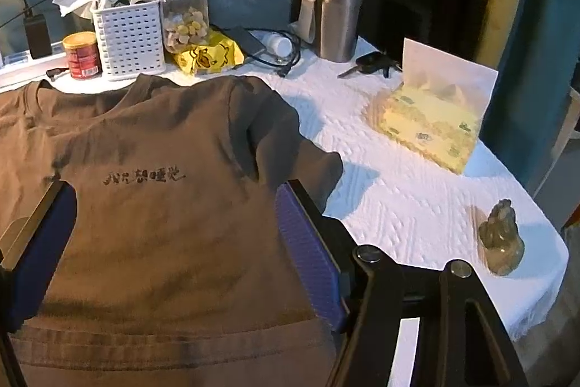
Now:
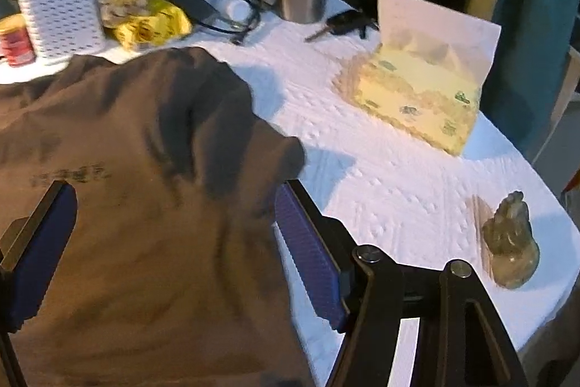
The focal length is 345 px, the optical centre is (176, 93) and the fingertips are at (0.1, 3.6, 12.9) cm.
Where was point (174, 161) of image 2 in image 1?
[242, 167]
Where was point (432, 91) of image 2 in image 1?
[441, 121]
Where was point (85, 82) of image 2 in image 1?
[157, 98]
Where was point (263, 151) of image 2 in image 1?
[309, 162]
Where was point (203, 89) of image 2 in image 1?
[260, 111]
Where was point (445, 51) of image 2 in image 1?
[453, 90]
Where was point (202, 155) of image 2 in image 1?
[264, 163]
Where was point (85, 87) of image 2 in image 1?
[159, 102]
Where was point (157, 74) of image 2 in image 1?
[224, 96]
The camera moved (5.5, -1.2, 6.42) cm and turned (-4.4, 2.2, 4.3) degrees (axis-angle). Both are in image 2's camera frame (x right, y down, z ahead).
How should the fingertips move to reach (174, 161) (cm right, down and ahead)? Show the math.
In image 1: (242, 167)
Lens distortion: small
Corrected for the turn = (242, 167) rotated by (4.4, -2.2, -4.3) degrees = (232, 135)
Parallax in x = 232 - 174 = 58 px
Pixels from centre = 232 - 176 = 56 px
Depth = (focal length * move right - pixels from centre * move ahead) / parallax = (345 * 5.5 - 56 * 6.42) / 58 = (1897.5 - 359.52) / 58 = 1537.98 / 58 = 26.5 cm
Right of the camera ≈ -0.1 cm
Down from the camera ≈ 5.4 cm
Offset = (right, down, depth) - fingertips = (-0.1, 5.4, 26.5) - (0.1, 3.6, 12.9) = (-0.2, 1.8, 13.6) cm
Is that point where the fingertips would close? no
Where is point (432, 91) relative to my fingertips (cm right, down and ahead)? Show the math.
In image 1: (441, 121)
Lens distortion: too large to triangulate
Estimated depth ≈ 23.4 cm
Right of the camera ≈ 21.8 cm
Down from the camera ≈ -0.2 cm
Offset = (right, down, depth) - fingertips = (21.8, -0.2, 23.4) - (0.1, 3.6, 12.9) = (21.7, -3.8, 10.5) cm
Is that point where the fingertips would close? no
